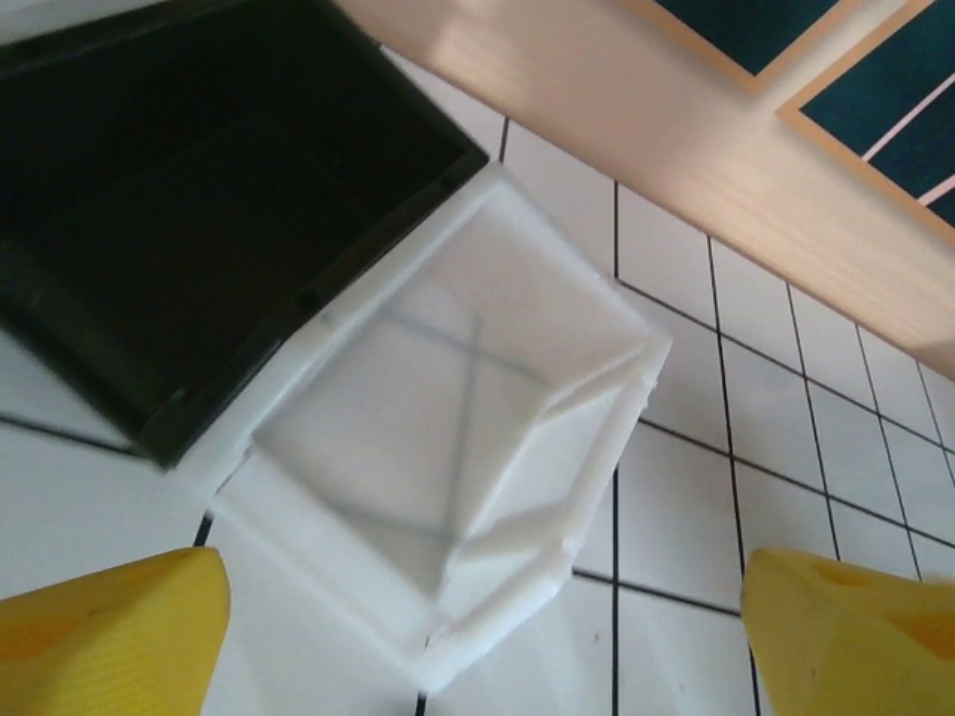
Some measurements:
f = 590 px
compared to the black bin at pixel (300, 306), is the white bin at pixel (449, 404) farther from or closer to the camera?
farther
To put the black bin at pixel (300, 306) where the white bin at pixel (449, 404) is, should it go right or left in the photo?
right
